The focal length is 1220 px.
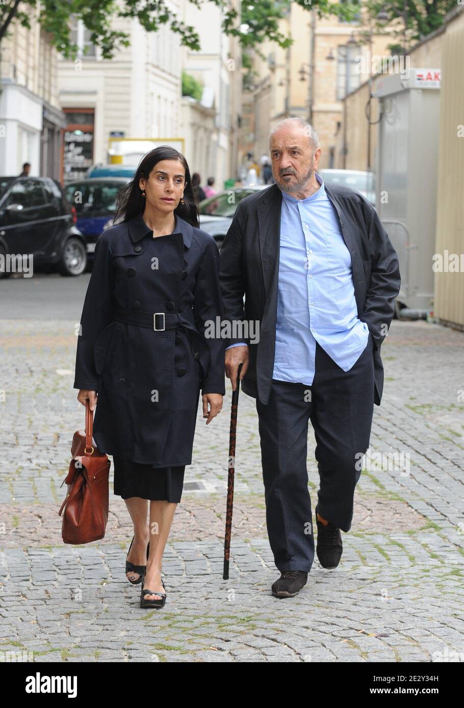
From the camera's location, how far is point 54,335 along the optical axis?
14.3 meters

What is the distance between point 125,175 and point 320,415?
24303mm

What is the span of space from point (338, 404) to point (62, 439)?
12.2 ft

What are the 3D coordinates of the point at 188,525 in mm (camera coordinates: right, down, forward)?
(-220, 878, 6203)

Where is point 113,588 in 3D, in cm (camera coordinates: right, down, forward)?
(-50, 100, 516)

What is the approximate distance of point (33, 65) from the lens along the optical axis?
37250mm

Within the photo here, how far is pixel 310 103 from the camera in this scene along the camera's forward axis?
209 ft

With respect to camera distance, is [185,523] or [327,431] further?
[185,523]

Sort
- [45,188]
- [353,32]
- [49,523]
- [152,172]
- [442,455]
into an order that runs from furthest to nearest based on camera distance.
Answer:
1. [353,32]
2. [45,188]
3. [442,455]
4. [49,523]
5. [152,172]

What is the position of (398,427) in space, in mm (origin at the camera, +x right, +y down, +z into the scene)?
(1217, 533, 8859)

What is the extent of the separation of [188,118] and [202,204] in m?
40.8

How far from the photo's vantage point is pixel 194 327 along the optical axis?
194 inches

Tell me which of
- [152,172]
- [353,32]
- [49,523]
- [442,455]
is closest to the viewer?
[152,172]

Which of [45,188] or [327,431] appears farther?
[45,188]

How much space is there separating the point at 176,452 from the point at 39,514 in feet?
5.93

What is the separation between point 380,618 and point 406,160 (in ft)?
38.4

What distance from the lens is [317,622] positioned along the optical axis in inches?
183

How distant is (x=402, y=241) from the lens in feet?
51.4

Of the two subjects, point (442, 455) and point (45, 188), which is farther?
point (45, 188)

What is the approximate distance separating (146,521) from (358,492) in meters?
2.14

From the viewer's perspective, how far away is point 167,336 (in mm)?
4828

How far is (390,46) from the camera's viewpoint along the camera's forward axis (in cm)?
3909

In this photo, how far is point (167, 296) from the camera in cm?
483
